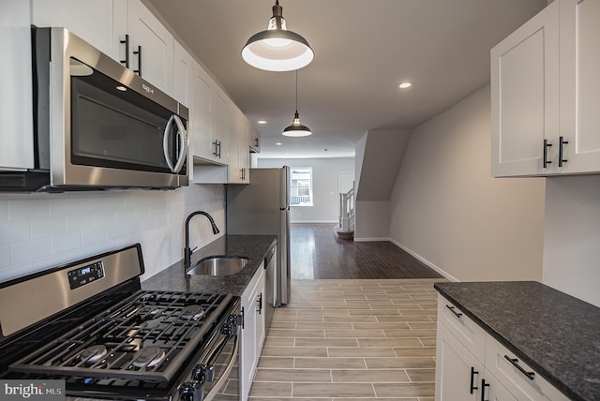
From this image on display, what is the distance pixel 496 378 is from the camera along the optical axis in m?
1.16

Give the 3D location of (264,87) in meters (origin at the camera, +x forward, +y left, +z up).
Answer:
(3.57, 0.44, 1.40)

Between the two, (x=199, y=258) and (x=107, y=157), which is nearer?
(x=107, y=157)

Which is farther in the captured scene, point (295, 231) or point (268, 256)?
point (295, 231)

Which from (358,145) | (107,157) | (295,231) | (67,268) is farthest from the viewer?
(295,231)

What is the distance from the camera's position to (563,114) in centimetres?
122

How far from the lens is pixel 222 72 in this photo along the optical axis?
3.09 meters

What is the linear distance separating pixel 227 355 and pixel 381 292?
3143 millimetres

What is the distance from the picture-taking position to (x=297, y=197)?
11.8 m

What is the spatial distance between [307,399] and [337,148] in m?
7.57

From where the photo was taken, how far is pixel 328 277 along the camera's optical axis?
4738 mm

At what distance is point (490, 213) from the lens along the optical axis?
355cm

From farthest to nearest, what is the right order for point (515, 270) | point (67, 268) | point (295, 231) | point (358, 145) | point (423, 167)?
point (295, 231)
point (358, 145)
point (423, 167)
point (515, 270)
point (67, 268)

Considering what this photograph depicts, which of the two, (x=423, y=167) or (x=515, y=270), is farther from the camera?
(x=423, y=167)

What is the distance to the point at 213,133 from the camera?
7.01 ft

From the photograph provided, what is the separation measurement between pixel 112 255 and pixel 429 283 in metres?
4.26

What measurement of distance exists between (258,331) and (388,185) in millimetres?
5824

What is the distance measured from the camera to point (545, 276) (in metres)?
1.72

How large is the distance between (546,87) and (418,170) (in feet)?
15.3

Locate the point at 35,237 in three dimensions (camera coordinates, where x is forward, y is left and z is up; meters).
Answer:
(1.06, 0.97, -0.14)

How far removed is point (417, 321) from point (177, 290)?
8.60 ft

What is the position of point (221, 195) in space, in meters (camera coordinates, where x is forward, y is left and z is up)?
(3.43, 0.93, 0.06)

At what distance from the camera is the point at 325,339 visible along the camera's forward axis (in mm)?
2805
